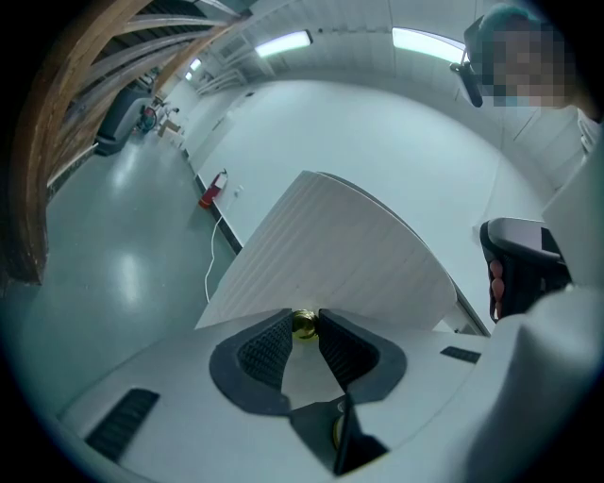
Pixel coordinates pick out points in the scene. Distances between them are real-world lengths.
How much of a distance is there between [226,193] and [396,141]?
1.59 m

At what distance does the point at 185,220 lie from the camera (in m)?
0.95

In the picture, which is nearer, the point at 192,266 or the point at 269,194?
the point at 192,266

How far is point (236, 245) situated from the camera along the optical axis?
3.687ft

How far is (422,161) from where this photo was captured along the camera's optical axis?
72.5 centimetres

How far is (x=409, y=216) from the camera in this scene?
2.381ft

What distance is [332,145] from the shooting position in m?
0.99

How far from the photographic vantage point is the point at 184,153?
2.31 metres

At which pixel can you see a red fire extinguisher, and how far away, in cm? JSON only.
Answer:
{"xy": [209, 193], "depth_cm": 126.2}

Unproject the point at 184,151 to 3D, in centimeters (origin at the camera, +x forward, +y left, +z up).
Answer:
(236.3, 272.8, 203.9)

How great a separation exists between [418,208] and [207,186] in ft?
6.97

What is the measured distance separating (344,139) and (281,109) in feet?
3.34

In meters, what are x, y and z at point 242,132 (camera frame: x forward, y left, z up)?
(1.507, 0.807, 1.408)

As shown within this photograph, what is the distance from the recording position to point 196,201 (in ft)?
4.27

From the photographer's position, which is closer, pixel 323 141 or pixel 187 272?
pixel 187 272

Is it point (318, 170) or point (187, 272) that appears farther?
point (318, 170)

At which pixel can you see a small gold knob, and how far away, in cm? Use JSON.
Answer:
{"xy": [303, 324], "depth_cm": 9.4}

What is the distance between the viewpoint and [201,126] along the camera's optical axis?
2340 mm

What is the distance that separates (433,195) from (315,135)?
1020mm
